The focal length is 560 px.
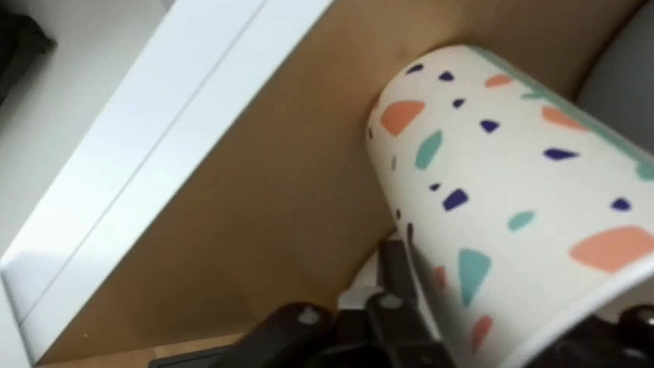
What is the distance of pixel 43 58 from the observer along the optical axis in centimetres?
90.9

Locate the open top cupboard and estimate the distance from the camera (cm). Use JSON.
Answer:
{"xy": [258, 249], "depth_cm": 24.0}

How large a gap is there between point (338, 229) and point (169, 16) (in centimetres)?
12.4

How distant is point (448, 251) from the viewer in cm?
13.9

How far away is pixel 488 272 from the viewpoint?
0.413 feet

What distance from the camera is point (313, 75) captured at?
0.561 feet

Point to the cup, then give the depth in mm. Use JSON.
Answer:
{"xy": [518, 173], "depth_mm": 134}

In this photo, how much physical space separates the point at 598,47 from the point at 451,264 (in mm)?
177

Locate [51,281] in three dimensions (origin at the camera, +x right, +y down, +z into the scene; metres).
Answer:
(-0.104, 0.037, 0.214)

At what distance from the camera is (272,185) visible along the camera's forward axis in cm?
20.6

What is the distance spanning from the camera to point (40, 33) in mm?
905

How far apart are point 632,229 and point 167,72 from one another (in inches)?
5.62

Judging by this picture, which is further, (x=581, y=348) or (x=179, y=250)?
(x=179, y=250)

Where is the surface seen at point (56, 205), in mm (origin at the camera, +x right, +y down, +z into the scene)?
(-102, 8, 215)

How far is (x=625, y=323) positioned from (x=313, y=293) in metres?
0.213

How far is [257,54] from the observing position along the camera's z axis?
166mm

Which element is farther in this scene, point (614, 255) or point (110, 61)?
point (110, 61)

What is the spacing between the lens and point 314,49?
163 millimetres

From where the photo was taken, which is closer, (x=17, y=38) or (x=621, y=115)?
(x=621, y=115)
